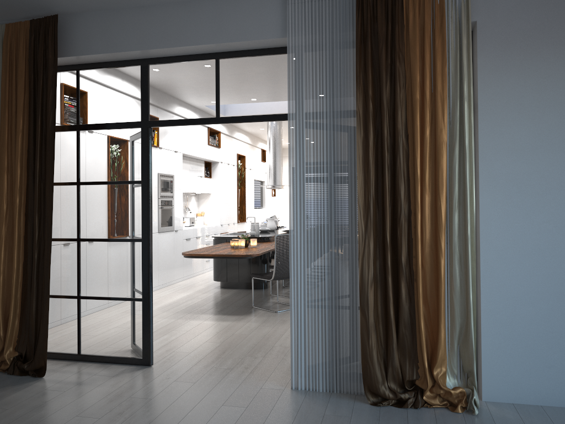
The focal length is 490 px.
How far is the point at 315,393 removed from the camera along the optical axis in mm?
3620

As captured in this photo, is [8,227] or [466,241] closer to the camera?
[466,241]

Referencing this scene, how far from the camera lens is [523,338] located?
3.41m

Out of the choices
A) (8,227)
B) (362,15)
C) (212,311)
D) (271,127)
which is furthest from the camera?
(271,127)

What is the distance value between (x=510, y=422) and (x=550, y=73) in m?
2.35

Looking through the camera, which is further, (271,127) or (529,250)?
(271,127)

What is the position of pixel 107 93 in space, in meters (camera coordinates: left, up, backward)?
(1.58, 0.96, -4.41)

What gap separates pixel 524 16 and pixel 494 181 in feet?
3.84

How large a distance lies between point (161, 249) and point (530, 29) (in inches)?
257

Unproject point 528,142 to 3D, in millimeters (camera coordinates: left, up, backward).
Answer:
(-1717, 397, -3409)

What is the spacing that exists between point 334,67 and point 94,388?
306 cm

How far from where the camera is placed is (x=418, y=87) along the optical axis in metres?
3.48

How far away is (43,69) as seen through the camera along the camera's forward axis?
4195mm

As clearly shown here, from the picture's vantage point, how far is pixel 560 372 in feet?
11.0

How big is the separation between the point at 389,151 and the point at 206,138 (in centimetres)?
727

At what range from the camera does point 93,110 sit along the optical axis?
4.44 m

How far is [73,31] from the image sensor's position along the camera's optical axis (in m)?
4.24

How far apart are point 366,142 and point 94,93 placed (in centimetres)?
255

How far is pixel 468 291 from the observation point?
336 cm

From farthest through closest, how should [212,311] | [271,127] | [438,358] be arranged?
[271,127]
[212,311]
[438,358]

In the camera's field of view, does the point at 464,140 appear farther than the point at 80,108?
No

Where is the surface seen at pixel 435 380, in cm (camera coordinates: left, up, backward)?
(-106, -126, -340)

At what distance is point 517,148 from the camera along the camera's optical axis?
3.43 metres
